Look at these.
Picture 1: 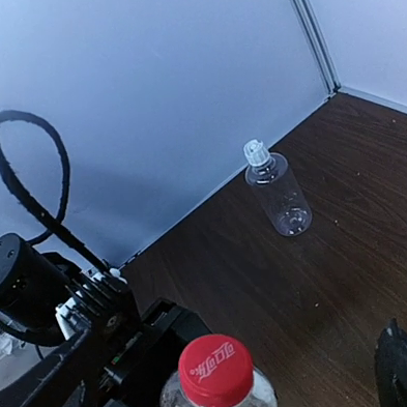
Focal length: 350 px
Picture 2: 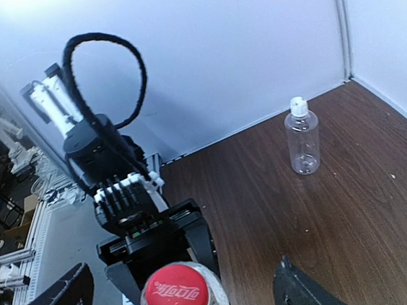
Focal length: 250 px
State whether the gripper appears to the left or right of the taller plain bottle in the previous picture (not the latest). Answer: Left
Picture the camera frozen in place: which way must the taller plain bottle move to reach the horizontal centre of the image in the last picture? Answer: Left
